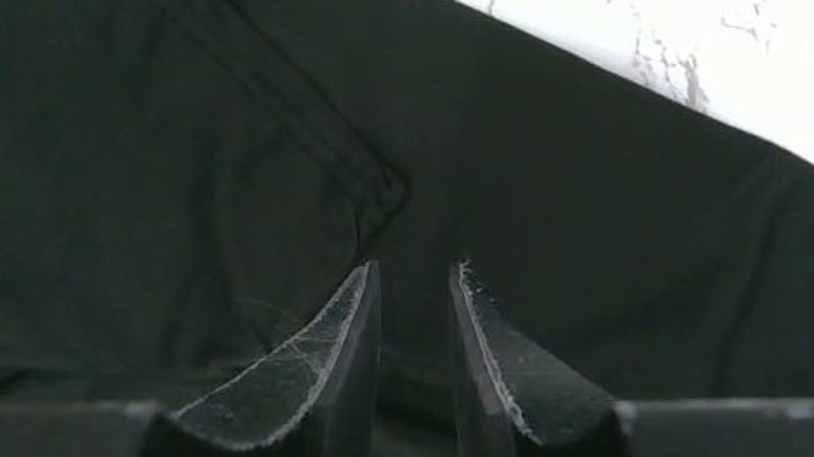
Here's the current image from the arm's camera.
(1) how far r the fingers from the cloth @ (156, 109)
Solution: 11.5 cm.
